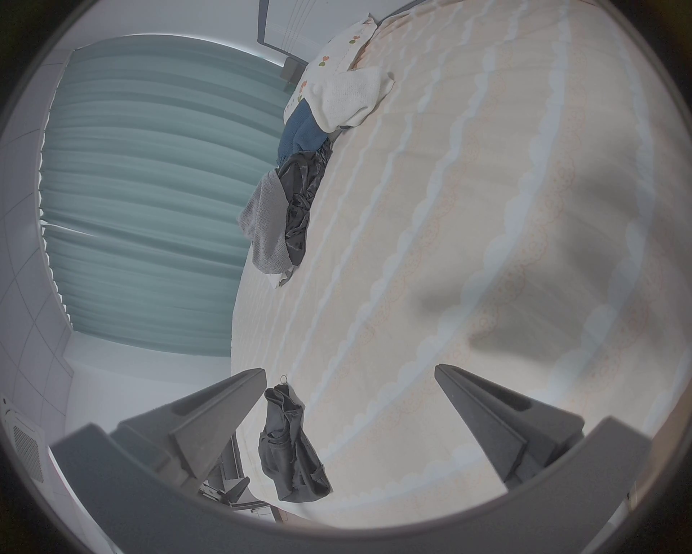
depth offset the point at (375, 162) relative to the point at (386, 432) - 0.085 metres
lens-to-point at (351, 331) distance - 0.208 metres
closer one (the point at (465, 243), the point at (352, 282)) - the point at (465, 243)
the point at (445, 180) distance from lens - 0.139 metres
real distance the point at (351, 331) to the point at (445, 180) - 0.180 metres
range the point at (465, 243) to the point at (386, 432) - 0.175 metres
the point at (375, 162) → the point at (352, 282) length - 0.162 metres
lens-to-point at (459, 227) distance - 0.127 metres
